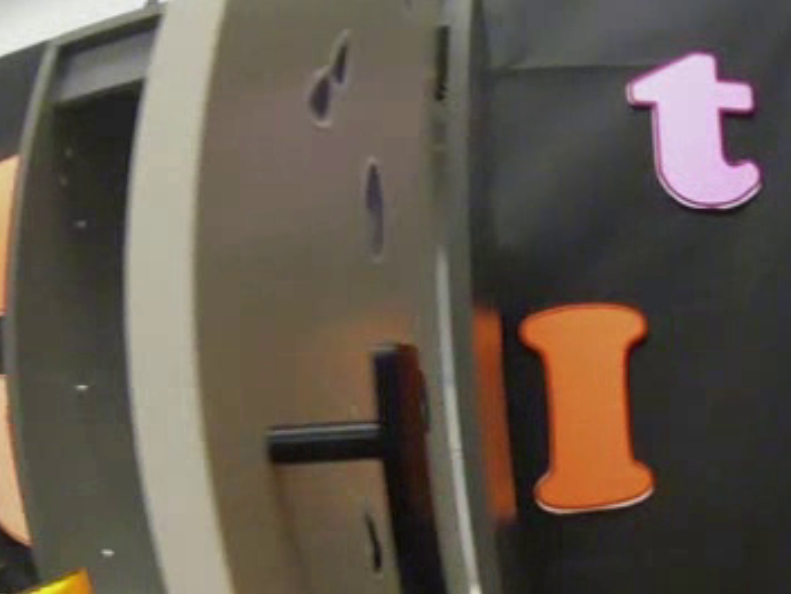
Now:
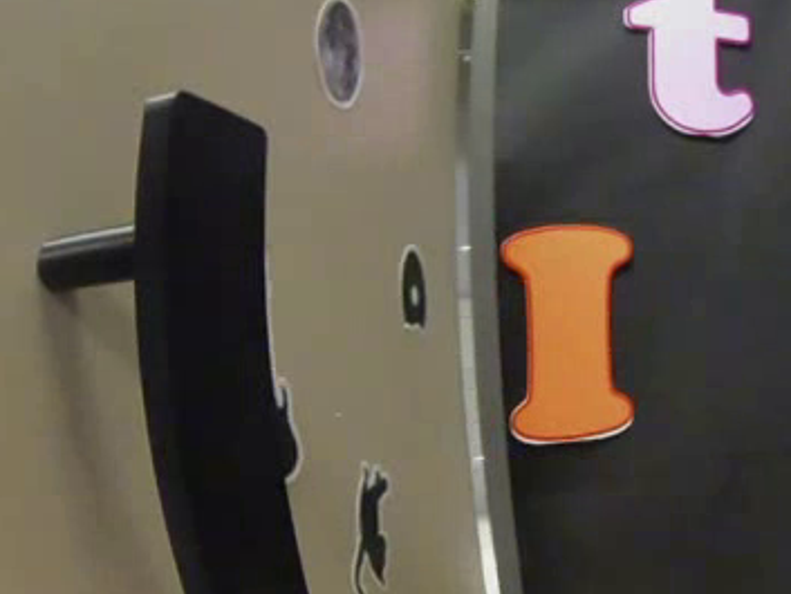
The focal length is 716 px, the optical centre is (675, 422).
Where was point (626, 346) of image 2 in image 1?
[643, 418]
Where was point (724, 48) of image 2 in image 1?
[728, 118]
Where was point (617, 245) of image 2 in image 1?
[631, 321]
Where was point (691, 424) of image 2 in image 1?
[710, 491]
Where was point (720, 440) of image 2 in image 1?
[740, 505]
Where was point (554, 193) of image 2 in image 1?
[567, 274]
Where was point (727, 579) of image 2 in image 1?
out of view
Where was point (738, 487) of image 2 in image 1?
[760, 550]
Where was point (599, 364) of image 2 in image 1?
[618, 436]
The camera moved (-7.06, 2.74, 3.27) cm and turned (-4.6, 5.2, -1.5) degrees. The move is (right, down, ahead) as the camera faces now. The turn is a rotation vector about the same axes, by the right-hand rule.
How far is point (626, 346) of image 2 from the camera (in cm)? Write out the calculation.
In image 1: (643, 418)
Lens distortion: too large to triangulate
Depth: about 103.1 cm
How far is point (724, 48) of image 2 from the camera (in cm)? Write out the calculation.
In image 1: (728, 118)
Lens distortion: too large to triangulate
Depth: about 101.5 cm
